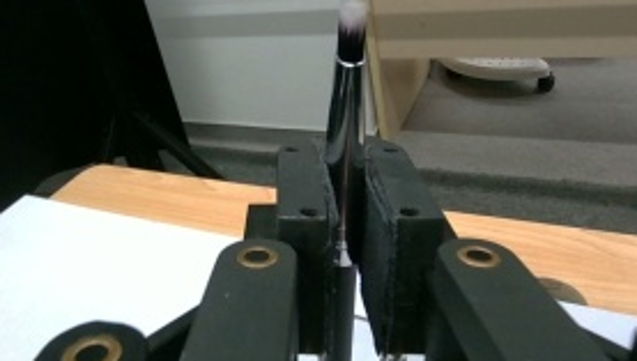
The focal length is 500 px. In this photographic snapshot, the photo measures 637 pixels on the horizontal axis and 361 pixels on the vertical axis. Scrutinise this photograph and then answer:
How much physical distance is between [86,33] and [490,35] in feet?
3.69

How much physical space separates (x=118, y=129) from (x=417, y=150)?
37.51 inches

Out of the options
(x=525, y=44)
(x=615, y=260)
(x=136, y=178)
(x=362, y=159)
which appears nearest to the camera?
(x=362, y=159)

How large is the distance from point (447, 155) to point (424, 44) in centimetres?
35.8

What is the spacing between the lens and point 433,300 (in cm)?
7.7

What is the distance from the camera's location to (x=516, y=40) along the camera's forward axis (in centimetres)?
127.8

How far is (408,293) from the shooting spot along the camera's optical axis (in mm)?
81

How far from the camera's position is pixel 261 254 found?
0.07 meters

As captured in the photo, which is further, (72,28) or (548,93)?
(548,93)

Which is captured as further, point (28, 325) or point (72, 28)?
point (72, 28)

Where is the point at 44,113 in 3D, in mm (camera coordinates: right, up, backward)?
(-789, 192, -1388)

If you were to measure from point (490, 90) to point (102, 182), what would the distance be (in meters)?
1.53

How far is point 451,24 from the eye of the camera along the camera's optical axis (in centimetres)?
130.8

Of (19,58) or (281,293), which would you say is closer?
(281,293)

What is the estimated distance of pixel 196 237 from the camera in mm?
455

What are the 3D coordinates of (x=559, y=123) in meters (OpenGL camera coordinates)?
(0.746, 0.180, -1.575)

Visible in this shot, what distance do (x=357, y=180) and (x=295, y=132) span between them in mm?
1596

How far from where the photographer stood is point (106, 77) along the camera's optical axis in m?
1.45

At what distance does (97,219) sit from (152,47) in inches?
41.93

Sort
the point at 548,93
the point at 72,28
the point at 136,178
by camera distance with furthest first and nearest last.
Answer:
the point at 548,93 > the point at 72,28 > the point at 136,178

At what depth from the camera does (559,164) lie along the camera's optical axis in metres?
1.41

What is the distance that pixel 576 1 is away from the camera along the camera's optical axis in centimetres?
116.8

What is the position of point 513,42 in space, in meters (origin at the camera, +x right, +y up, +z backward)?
(0.499, 0.355, -1.282)
